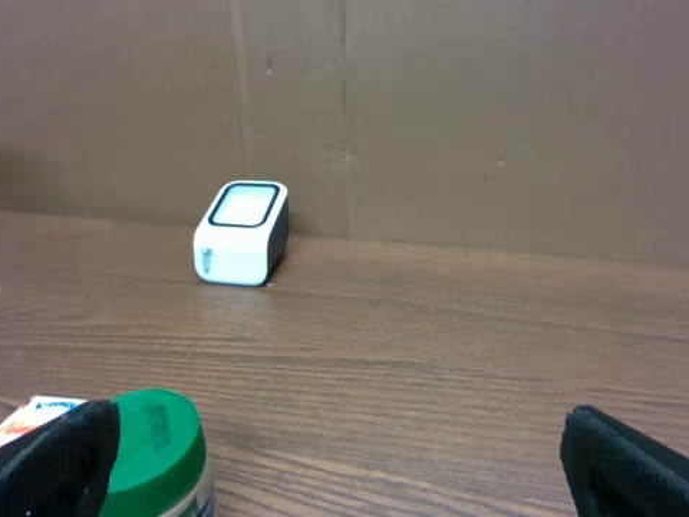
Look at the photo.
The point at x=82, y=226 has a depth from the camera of 72 cm.
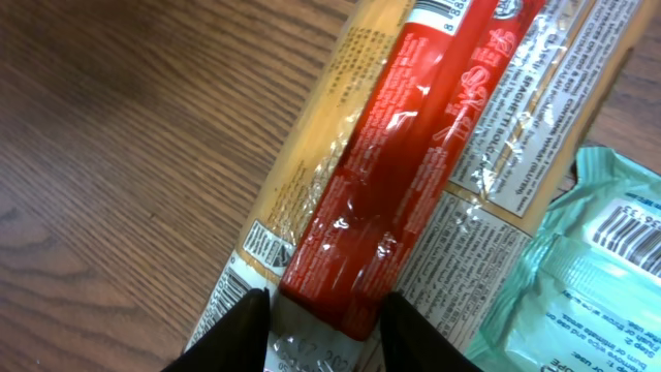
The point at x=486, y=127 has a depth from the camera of 9 cm.
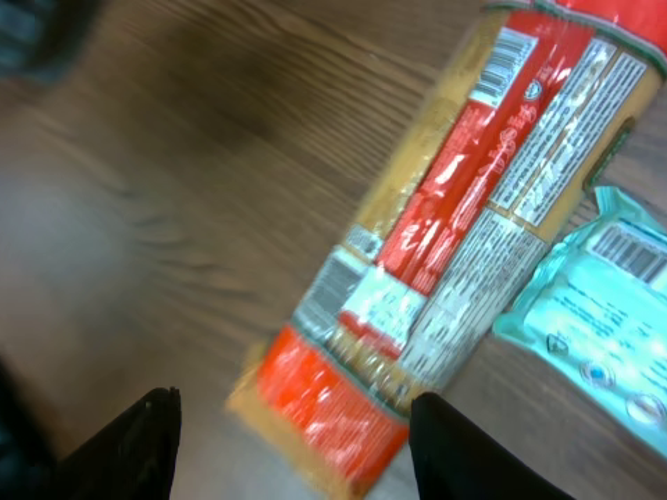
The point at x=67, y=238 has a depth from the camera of 35 cm.
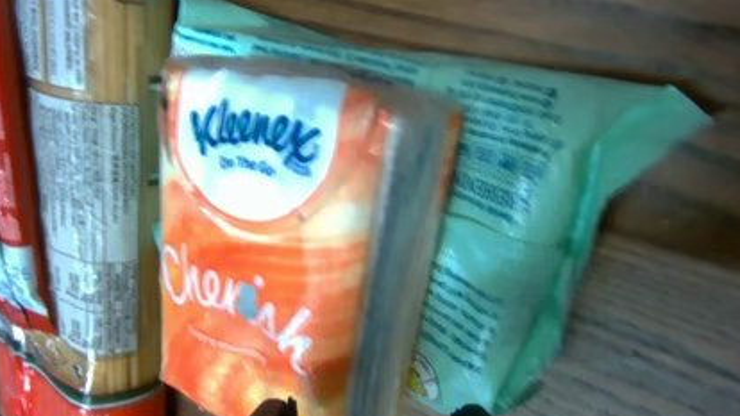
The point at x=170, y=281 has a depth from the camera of 12 cm.
